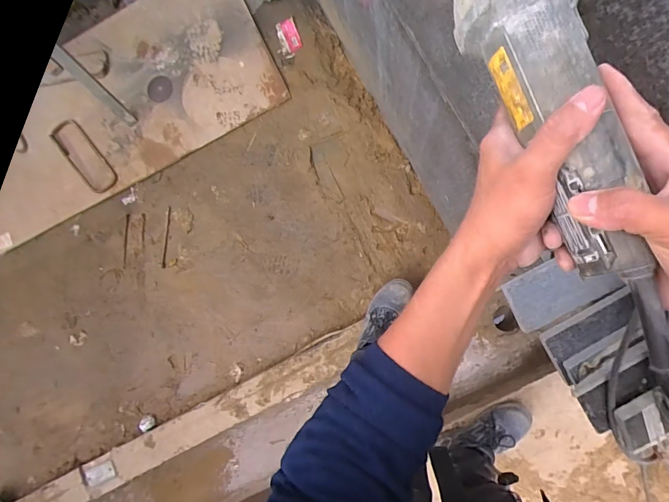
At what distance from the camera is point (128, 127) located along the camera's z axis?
1459 mm

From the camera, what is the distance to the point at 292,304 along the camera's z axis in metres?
1.344

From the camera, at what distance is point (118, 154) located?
1490 millimetres

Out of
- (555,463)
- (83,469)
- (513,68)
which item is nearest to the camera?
(513,68)

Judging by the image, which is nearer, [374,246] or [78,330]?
[374,246]

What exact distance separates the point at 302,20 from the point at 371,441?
1.471 m

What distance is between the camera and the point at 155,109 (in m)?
1.446

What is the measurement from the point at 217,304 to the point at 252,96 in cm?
75.4

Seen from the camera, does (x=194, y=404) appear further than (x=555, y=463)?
Yes

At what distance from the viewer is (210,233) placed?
139.2 cm

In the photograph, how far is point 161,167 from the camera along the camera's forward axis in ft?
4.703

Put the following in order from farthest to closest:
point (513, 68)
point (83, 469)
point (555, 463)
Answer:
point (83, 469)
point (555, 463)
point (513, 68)

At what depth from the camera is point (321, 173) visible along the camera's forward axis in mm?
1334

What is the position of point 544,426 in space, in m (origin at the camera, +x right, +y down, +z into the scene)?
(0.641, 0.538, 1.180)

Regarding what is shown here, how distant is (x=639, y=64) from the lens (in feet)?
0.936

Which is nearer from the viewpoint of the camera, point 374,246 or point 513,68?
point 513,68

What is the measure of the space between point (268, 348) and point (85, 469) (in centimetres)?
75.7

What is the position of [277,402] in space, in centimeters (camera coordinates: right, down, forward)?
(-18.8, 49.8, 127.0)

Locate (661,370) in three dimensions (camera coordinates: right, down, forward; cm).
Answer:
(20.0, 7.3, 23.7)

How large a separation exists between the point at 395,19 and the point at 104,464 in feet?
5.203

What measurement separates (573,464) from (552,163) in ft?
4.289

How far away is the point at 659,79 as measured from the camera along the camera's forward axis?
0.276 m

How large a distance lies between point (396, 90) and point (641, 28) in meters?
0.766
